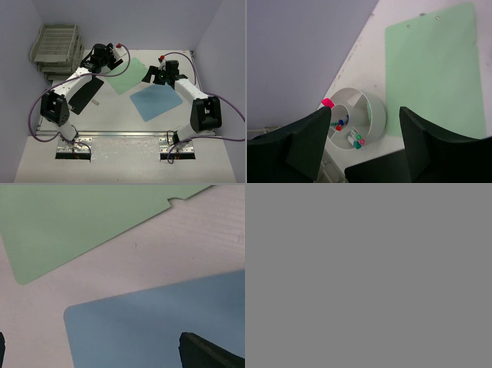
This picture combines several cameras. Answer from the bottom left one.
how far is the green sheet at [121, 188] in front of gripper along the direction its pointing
That'd be 17.4 cm.
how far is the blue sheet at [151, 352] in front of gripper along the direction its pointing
That'd be 5.9 cm.
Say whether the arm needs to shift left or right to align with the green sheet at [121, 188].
Going by the photo, right.
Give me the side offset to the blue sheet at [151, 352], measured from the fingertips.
Best guess: 5.5 cm right.
